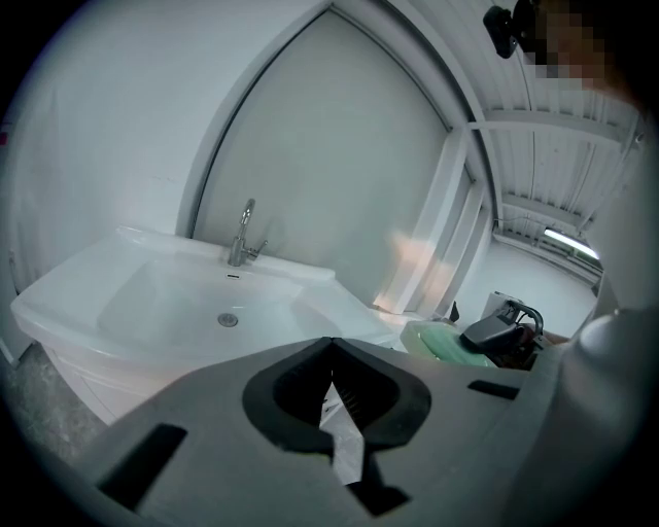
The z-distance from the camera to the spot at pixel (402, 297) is 135.3 cm.
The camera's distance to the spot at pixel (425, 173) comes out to 115.7 cm.
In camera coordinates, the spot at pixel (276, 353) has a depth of 7.8 cm.
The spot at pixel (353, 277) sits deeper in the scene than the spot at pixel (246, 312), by 61.4 cm.
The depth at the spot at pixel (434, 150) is 112.3 cm.
